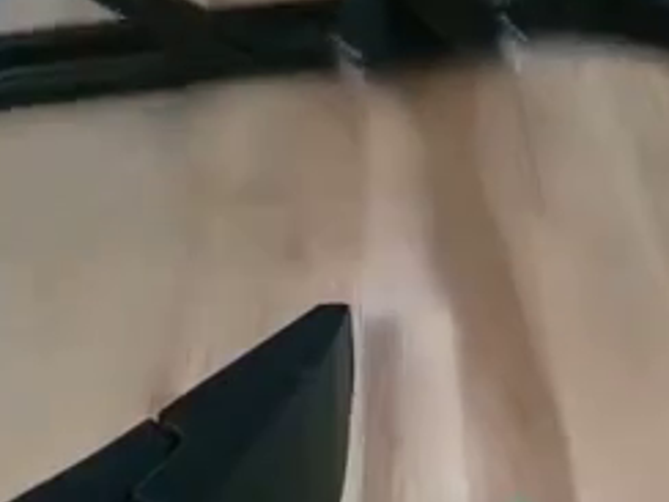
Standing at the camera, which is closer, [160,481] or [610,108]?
[160,481]

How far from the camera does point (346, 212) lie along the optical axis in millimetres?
492

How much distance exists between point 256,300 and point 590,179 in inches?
7.43

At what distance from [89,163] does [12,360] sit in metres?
0.151

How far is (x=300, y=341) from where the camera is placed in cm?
9.7

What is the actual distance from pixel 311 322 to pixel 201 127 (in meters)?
0.486

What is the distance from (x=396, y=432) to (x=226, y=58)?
30.9cm

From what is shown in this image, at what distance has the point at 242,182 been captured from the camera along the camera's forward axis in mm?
529

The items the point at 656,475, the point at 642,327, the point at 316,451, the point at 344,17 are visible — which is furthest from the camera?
the point at 344,17

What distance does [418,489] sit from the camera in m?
0.368

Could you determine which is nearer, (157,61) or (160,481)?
(160,481)

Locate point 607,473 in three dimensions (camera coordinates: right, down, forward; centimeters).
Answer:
(11.0, 8.9, 35.2)

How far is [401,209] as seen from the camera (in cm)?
48.5

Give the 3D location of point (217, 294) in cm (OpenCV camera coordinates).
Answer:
(-5.7, 2.1, 46.9)

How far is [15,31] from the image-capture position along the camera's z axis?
68.5cm

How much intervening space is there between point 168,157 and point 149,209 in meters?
0.045

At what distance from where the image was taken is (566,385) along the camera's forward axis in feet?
1.264

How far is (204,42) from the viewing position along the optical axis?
59.6 centimetres

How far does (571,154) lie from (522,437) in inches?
7.22

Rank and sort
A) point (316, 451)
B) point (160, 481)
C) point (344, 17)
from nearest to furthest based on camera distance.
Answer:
point (160, 481) < point (316, 451) < point (344, 17)

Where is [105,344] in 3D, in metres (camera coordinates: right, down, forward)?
(-0.109, 0.045, 0.460)

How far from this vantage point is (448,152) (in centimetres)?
51.1
